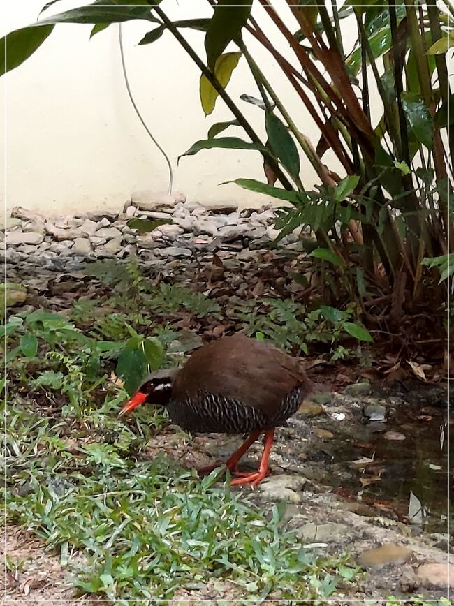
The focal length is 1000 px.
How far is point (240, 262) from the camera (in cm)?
171.4
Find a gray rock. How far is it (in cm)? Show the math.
Position in the image: (323, 532)
Edges: (295, 533), (350, 531)
Size in pixels = sqrt((350 - 295)^2 + (533 - 531)^2) = 55 px
Physical size ≈ 8.3 cm
Distance = focal length * physical size / size in pixels = 1000 * 8.3 / 55 = 150.9 cm
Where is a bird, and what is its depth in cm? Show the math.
Position in the image: (230, 394)
Edges: (133, 394), (306, 394)
Size in pixels = 306 - 133 = 173 px
Physical size ≈ 28.7 cm
Distance = focal length * physical size / size in pixels = 1000 * 28.7 / 173 = 165.9 cm
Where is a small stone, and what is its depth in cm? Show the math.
Position in the image: (385, 556)
Edges: (357, 559), (412, 551)
Size in pixels = sqrt((412 - 357)^2 + (559 - 551)^2) = 56 px
Physical size ≈ 8.1 cm
Distance = focal length * physical size / size in pixels = 1000 * 8.1 / 56 = 144.6 cm
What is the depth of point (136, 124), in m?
1.724
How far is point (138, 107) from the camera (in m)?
1.720
